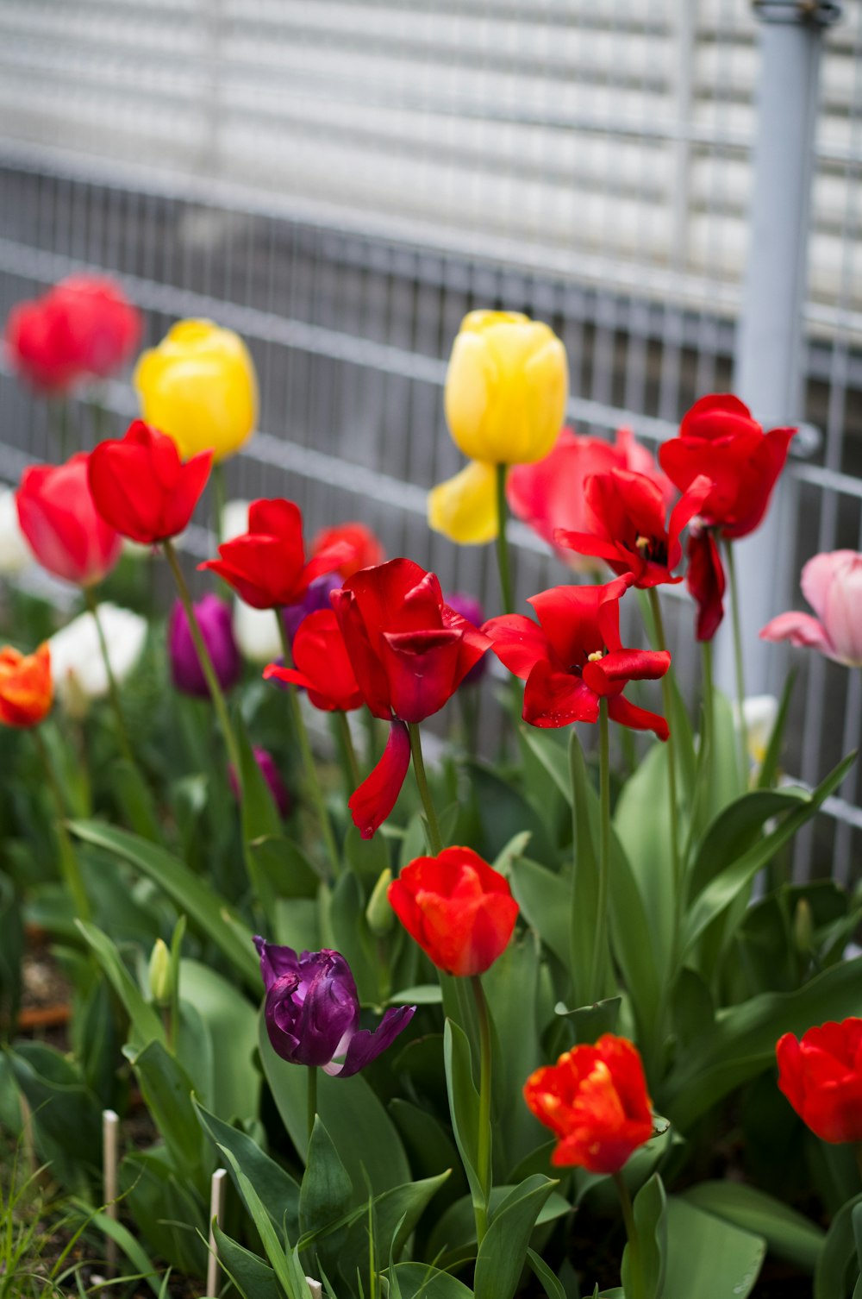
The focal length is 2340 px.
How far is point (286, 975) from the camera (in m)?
0.87
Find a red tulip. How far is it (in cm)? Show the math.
Position in the image: (400, 665)
Edges: (369, 837), (410, 561)
Span in pixels = √((410 - 369)² + (837 - 561)²) = 279 px
Real span ≈ 9.8 cm
Depth = focal length · real span / span in pixels = 2340 · 9.8 / 279 = 82.2 cm
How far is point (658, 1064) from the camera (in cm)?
105.9
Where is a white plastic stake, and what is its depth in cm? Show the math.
Position in the image: (109, 1177)
Edges: (109, 1109), (110, 1275)
Span in pixels = √((110 - 109)² + (1275 - 1109)²) = 166 px
Real span ≈ 7.4 cm
Depth = focal length · real span / span in pixels = 2340 · 7.4 / 166 = 104.3 cm
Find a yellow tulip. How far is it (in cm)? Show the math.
Position in the image: (505, 387)
Edges: (505, 312), (507, 464)
Span in pixels = √((507 - 505)² + (464 - 312)²) = 152 px
Real span ≈ 7.0 cm
Depth = focal length · real span / span in pixels = 2340 · 7.0 / 152 = 107.8 cm
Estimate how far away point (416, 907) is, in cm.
80.2
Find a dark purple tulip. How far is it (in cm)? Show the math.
Position in the image: (321, 1011)
Edges: (254, 944), (375, 1057)
Span in pixels = √((375 - 254)² + (1057 - 944)²) = 166 px
Real span ≈ 6.1 cm
Depth = focal length · real span / span in pixels = 2340 · 6.1 / 166 = 86.0 cm
